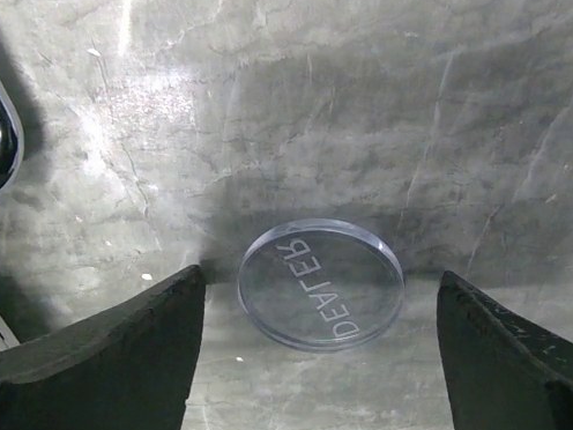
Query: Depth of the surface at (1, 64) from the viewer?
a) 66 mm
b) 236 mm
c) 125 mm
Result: c)
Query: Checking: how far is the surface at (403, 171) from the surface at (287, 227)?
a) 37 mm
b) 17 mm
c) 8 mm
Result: a)
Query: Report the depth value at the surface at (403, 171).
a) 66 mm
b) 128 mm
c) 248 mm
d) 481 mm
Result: b)
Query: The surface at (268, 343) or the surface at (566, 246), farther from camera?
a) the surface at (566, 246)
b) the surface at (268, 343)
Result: b)
